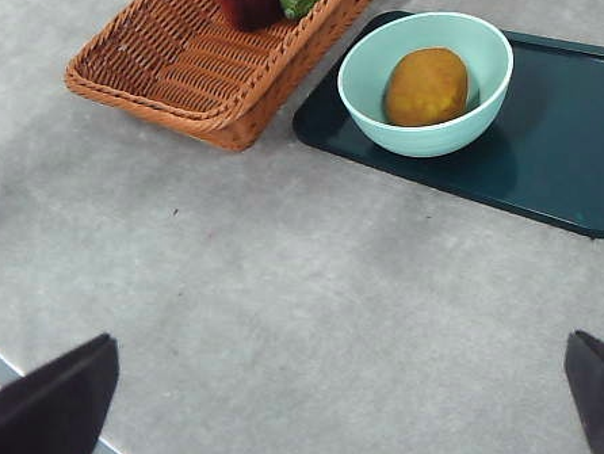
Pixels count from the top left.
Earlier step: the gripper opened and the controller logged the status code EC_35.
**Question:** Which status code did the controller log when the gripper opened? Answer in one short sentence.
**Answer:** The controller logged the status code EC_35.

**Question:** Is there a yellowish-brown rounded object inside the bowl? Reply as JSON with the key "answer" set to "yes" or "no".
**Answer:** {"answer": "yes"}

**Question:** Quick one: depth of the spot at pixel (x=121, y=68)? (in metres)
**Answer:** Roughly 0.552 meters.

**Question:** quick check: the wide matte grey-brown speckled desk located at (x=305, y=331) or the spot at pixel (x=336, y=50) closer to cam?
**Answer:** The wide matte grey-brown speckled desk located at (x=305, y=331).

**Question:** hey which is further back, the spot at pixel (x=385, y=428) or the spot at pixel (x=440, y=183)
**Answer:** The spot at pixel (x=440, y=183).

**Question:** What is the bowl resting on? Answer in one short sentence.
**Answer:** The bowl is resting on a dark tray.

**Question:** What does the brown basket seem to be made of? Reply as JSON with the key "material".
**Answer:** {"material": "woven wicker or a wicker-like material"}

